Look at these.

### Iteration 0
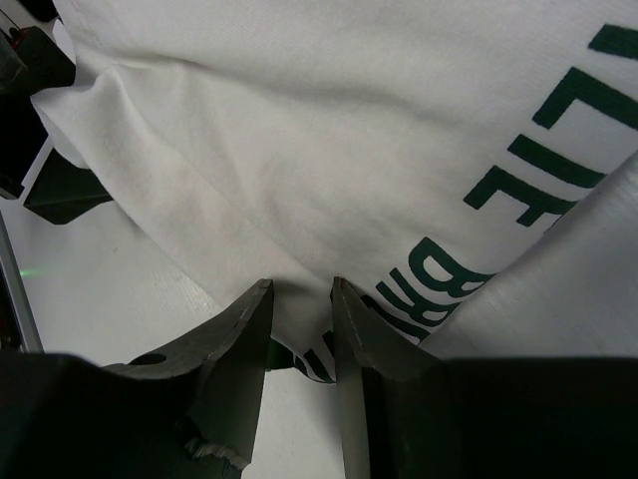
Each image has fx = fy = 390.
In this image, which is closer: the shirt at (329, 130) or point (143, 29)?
the shirt at (329, 130)
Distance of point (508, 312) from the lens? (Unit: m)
0.122 meters
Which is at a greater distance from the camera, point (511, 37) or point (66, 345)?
point (66, 345)
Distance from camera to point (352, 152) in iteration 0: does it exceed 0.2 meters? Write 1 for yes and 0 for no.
0

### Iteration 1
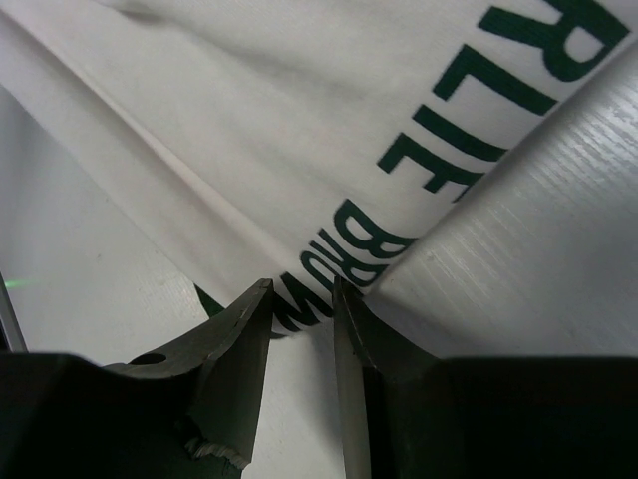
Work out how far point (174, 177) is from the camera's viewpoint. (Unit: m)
0.165 meters
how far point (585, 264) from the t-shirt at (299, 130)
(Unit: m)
0.091 meters
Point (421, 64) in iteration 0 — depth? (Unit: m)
0.096 meters
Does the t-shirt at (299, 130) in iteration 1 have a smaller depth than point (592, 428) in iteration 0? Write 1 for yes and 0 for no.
0
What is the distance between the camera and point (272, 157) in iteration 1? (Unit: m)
0.130 meters
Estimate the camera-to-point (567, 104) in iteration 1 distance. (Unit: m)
0.105 meters
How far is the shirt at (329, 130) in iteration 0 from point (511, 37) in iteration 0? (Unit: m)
0.054 meters
